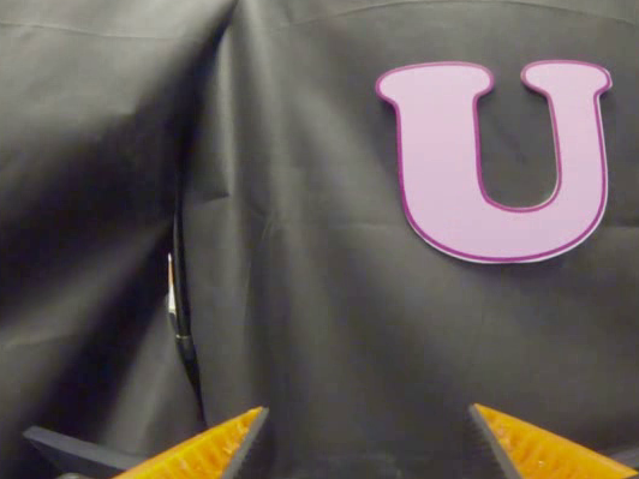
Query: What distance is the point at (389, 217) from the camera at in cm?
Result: 49.8 centimetres.
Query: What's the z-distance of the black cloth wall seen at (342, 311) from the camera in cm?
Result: 50.4 centimetres.
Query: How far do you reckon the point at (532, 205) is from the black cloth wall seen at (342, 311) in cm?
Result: 29.1 centimetres.
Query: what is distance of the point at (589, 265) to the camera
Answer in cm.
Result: 41.5 centimetres.
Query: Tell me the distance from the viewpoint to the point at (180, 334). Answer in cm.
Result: 45.8 centimetres.
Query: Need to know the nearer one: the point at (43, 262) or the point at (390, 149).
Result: The point at (43, 262).
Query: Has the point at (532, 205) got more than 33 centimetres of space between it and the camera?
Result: Yes.
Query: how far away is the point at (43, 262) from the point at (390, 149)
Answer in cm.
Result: 43.3 centimetres.
